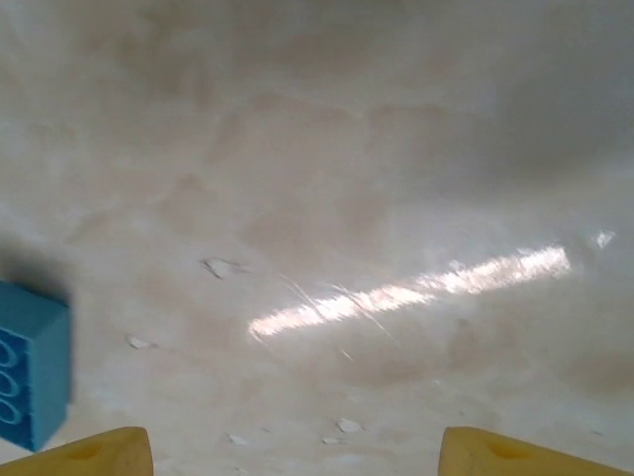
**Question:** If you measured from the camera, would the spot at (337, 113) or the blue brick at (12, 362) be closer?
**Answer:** spot at (337, 113)

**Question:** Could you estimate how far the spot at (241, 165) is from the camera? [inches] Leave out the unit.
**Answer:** 5.5

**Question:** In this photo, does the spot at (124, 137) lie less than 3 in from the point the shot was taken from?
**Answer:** No

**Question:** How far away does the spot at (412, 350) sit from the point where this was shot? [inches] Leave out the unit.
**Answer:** 6.1

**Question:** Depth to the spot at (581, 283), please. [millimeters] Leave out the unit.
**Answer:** 133

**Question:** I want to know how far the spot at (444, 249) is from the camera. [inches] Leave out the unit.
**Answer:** 5.4

